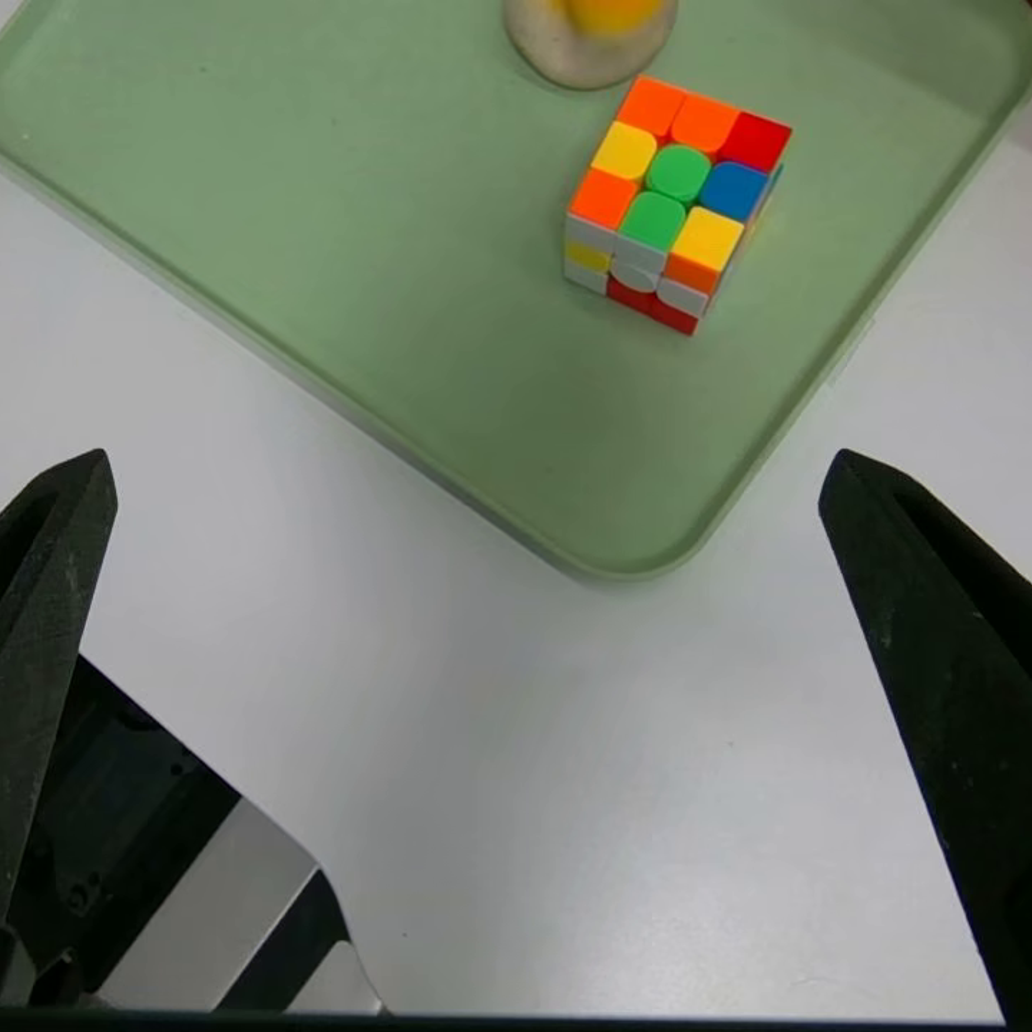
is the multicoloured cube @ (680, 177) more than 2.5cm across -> yes
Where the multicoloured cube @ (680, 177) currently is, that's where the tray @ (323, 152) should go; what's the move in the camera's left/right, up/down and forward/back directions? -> right 12.3cm, then down 4.3cm, then back 8.8cm
